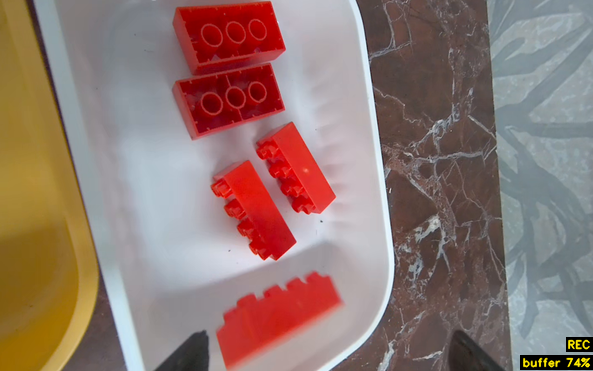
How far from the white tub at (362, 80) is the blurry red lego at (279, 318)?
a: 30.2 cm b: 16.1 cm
b: 16.1 cm
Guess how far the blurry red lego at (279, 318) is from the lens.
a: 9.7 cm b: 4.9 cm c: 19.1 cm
c: 19.1 cm
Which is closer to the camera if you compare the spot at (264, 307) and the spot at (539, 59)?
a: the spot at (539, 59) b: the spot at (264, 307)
b: the spot at (264, 307)
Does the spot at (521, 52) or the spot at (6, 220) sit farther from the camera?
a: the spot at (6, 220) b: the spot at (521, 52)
b: the spot at (521, 52)
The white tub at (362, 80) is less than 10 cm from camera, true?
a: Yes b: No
b: No
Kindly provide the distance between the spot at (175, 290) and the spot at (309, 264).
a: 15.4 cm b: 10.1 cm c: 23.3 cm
b: 10.1 cm
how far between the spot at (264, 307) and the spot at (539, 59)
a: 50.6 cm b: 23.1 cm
a: 50.6 cm
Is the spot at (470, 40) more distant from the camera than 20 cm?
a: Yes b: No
a: Yes
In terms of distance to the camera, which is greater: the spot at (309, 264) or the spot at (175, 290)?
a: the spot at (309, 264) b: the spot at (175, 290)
a: the spot at (309, 264)
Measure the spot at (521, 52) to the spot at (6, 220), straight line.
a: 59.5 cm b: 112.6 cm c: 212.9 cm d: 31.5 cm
a: 59.5 cm
